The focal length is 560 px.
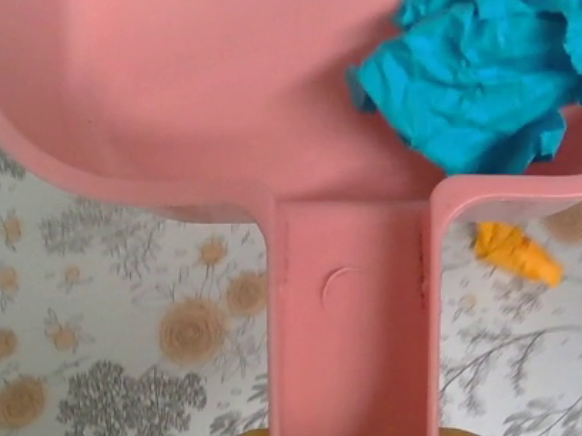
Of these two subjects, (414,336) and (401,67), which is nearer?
(414,336)

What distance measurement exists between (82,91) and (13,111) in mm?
26

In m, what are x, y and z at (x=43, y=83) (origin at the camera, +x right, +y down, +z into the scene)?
(-0.048, -0.026, 0.115)

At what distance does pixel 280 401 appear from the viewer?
7.8cm

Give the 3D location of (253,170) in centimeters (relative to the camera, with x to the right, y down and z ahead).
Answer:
(-0.8, -1.0, 12.1)

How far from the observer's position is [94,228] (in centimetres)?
38.4

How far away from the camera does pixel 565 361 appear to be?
1.056 ft

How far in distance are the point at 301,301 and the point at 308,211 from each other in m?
0.014

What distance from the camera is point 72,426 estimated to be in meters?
0.327

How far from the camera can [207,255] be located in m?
0.370

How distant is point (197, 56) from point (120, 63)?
1.7cm

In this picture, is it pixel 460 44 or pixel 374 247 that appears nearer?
pixel 374 247

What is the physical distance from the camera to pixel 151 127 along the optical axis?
0.124 meters

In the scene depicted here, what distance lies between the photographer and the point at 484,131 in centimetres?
10.6

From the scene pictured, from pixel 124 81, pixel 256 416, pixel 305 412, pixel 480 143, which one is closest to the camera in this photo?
pixel 305 412

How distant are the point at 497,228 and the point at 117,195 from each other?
29.8 centimetres

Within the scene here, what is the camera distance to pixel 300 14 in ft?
0.405

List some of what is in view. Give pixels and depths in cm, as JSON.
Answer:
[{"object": "dustpan", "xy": [169, 69], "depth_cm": 12.5}, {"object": "blue scrap", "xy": [497, 61], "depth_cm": 10.5}]
